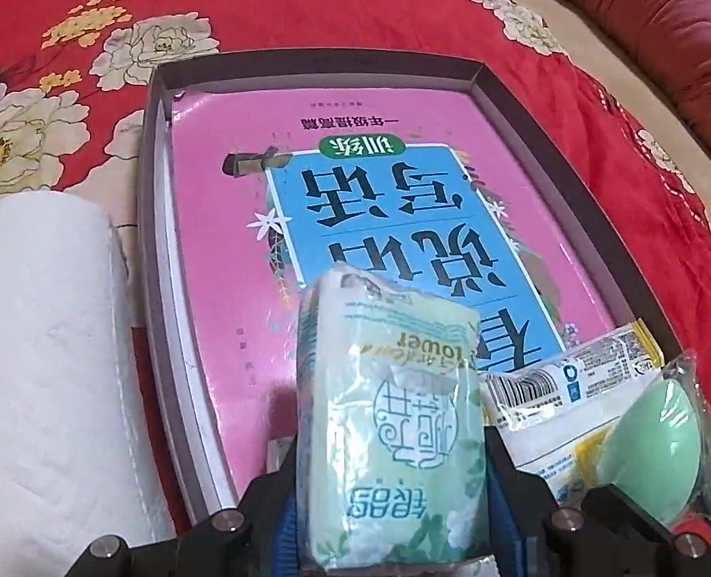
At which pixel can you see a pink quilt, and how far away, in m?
(683, 17), 0.379 m

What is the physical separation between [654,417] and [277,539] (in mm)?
128

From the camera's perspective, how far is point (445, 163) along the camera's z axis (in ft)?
0.79

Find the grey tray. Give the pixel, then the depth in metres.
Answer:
[154, 260], 0.153 metres

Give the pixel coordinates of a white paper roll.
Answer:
(8, 413)

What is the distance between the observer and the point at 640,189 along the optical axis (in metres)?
0.28

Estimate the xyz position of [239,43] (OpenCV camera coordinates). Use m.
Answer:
(-0.096, -0.197, 0.292)

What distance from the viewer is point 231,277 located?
0.574 feet

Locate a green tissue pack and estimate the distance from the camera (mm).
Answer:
(389,434), 90 mm

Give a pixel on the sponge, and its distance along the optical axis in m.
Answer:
(654,441), 0.112 m

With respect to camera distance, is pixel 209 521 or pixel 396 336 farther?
pixel 396 336

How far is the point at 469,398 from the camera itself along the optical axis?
0.10 metres

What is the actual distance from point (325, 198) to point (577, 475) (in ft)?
0.56

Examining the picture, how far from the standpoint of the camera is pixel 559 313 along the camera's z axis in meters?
0.20

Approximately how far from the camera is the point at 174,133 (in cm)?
20.9

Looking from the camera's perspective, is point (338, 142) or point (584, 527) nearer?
point (584, 527)

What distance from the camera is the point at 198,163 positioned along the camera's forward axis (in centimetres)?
20.3

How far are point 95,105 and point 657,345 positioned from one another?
1.227ft

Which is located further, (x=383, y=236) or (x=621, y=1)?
(x=621, y=1)

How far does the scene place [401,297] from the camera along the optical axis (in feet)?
0.36

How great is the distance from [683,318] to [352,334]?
9.42 inches

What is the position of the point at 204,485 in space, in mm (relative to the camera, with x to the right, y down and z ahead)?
(-51, 63, 124)
